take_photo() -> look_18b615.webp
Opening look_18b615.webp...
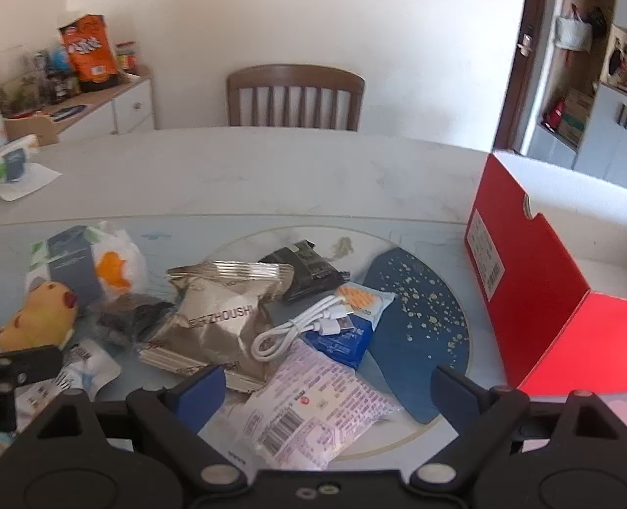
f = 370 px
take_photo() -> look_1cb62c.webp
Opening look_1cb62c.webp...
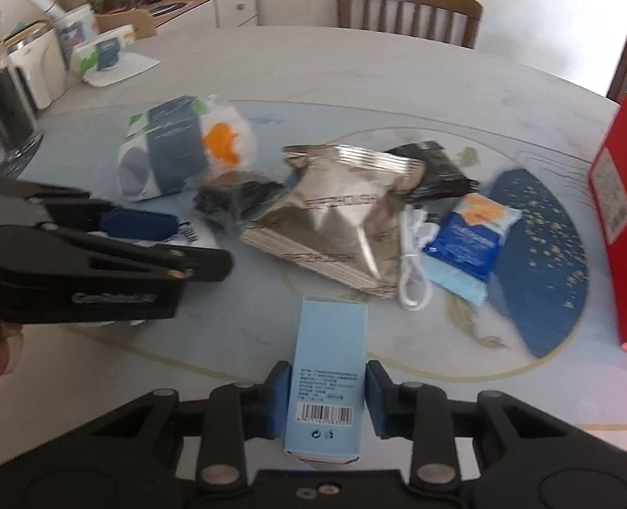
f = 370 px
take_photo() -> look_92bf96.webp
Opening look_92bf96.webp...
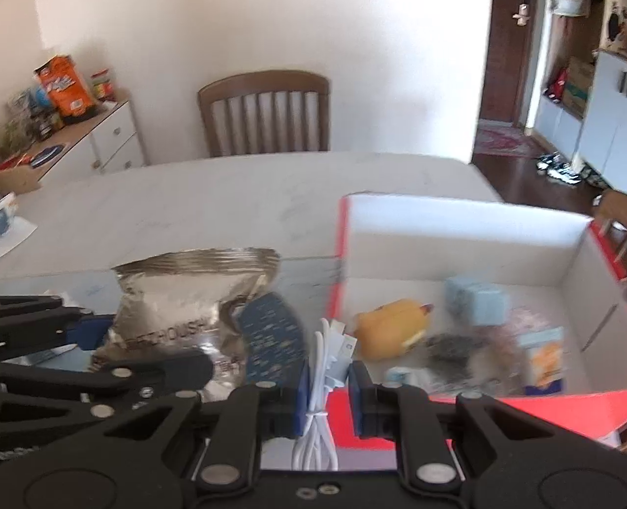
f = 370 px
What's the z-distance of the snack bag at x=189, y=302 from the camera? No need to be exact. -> Around 6 inches.
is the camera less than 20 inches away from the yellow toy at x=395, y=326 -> Yep.
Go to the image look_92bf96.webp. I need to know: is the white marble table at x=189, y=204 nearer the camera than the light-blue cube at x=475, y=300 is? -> Nope.
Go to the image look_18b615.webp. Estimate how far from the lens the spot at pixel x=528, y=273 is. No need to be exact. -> Around 9 inches.
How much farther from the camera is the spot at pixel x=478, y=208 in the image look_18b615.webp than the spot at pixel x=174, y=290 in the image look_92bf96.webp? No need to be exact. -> 7 inches.
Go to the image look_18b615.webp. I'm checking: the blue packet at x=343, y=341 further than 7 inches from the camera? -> Yep.
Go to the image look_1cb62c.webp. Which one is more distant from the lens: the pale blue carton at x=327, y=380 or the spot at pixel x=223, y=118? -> The spot at pixel x=223, y=118.
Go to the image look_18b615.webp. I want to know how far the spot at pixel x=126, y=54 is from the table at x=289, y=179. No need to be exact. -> Around 39 inches.
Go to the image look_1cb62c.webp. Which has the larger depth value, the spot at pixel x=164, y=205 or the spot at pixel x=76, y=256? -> The spot at pixel x=164, y=205.
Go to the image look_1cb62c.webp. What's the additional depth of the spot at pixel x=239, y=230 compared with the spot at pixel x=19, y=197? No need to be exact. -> Around 3 inches.
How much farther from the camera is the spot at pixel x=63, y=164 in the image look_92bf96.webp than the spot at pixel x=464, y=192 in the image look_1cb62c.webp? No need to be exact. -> 23 inches.
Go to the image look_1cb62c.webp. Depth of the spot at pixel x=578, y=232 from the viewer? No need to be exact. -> Around 10 inches.
